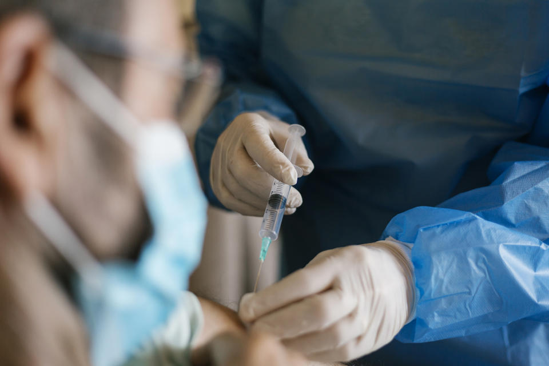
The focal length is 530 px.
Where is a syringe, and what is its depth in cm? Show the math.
Position in the image: (278, 198)
Endpoints: (253, 290), (299, 124)
Span in pixels = √((299 − 253)² + (290 − 124)²) = 172 px
True span ≈ 15.3 cm
Depth = focal length × true span ÷ span in pixels = 530 × 15.3 ÷ 172 = 47.1 cm
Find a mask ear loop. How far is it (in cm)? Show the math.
Position in the image: (93, 92)
Endpoints: (53, 44), (135, 145)
Span in pixels = √((135 − 53)² + (145 − 44)²) = 130 px
True span ≈ 6.8 cm
Depth = focal length × true span ÷ span in pixels = 530 × 6.8 ÷ 130 = 27.7 cm
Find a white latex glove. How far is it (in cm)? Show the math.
Position in the image: (337, 302)
Endpoints: (244, 321), (412, 282)
Span in pixels = √((412 − 244)² + (321 − 282)²) = 172 px
True span ≈ 13.1 cm
Depth = focal length × true span ÷ span in pixels = 530 × 13.1 ÷ 172 = 40.4 cm
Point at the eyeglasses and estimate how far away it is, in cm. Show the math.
Position in the image: (131, 52)
Endpoints: (62, 32), (202, 71)
Span in pixels = √((202 − 62)² + (71 − 32)²) = 145 px
True span ≈ 7.6 cm
Depth = focal length × true span ÷ span in pixels = 530 × 7.6 ÷ 145 = 27.8 cm
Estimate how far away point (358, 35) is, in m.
0.549
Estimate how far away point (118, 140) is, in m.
0.289
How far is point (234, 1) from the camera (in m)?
0.621
